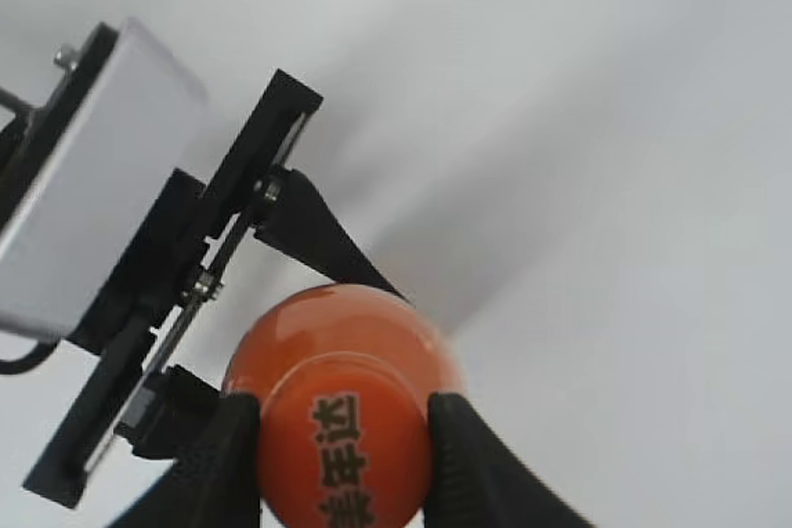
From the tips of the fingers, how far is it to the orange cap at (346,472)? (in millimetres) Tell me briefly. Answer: The gap between the jaw tips and the orange cap at (346,472) is about 17 millimetres.
